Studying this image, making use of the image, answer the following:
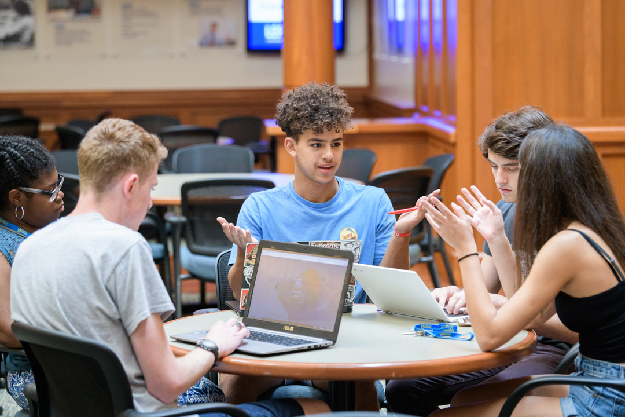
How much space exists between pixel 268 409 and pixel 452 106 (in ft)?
24.1

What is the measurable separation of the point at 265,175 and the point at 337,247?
556 centimetres

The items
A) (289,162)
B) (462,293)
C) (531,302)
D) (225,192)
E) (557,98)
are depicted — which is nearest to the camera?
(531,302)

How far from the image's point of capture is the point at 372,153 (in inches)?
391

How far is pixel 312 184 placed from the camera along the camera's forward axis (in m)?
4.87

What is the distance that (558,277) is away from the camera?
135 inches

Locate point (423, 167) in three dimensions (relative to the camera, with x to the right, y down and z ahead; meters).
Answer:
(0.65, -0.24, 8.33)

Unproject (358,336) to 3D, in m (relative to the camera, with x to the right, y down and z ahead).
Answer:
(0.12, 0.34, 3.79)

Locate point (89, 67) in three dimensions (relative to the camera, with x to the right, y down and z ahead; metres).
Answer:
(-2.95, -1.87, 19.02)

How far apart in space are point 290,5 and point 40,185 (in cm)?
794

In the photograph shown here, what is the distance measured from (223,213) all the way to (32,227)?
3.17 meters

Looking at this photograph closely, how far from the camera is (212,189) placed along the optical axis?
7633 millimetres

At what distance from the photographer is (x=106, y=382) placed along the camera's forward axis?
3.01 m

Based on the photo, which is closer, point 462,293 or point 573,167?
point 573,167

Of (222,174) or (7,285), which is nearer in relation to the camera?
(7,285)

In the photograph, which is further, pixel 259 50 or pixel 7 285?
pixel 259 50

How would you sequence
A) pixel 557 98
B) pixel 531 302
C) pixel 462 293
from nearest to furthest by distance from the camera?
pixel 531 302
pixel 462 293
pixel 557 98

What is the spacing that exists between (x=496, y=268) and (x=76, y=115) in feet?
51.2

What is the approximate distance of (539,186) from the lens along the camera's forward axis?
3.58 meters

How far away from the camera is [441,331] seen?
376cm

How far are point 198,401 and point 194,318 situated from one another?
0.50 metres

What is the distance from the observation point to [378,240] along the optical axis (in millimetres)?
4891

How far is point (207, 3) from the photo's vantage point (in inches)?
748
